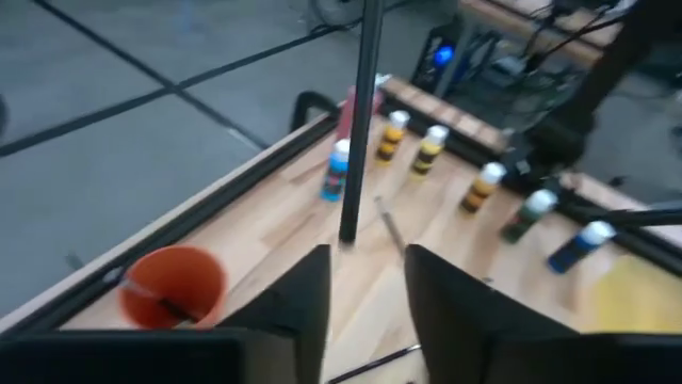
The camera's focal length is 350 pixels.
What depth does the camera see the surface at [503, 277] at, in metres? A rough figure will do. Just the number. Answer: 0.51
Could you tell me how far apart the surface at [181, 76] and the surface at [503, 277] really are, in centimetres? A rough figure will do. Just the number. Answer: 225
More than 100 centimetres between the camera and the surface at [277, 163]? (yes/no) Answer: No.
